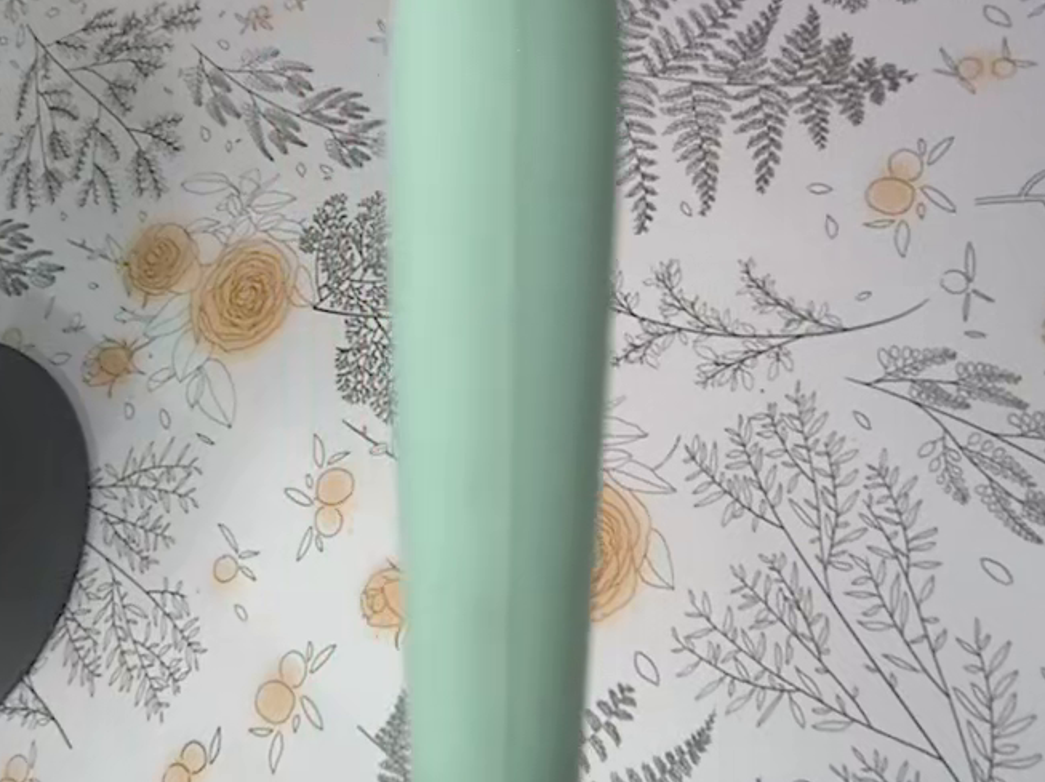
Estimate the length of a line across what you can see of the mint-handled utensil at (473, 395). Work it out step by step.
Physical size ≈ 1.1 cm
Opposite edges: (397, 395), (602, 395)
Size in pixels = 602 - 397 = 205 px
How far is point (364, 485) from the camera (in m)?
0.33
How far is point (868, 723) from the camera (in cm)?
26.2
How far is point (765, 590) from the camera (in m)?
0.28
